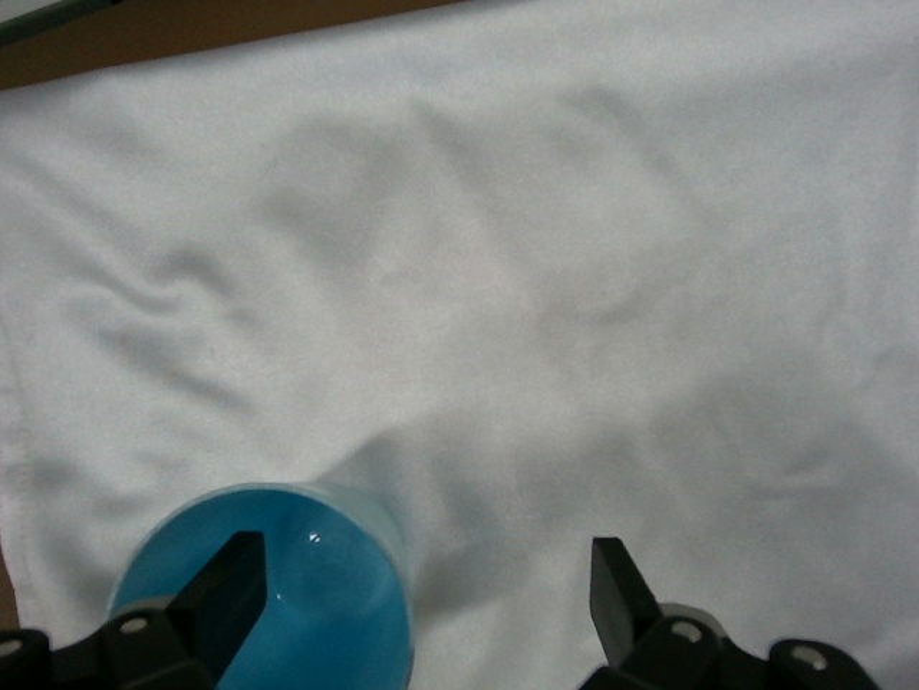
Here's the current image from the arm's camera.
How far apart sideways are the gripper tips and the cloth at (553,273), and in what direction (centimetres)? Count right as positive. +4.8
Work out where to send the fingers, relative to themselves, to reach the blue cup. (Unit: centimetres) Positive means right and up and forward. (-3.9, -4.7, +4.2)
Still short of the cloth at (553,273) after the jaws advance 20 cm straight ahead? nope
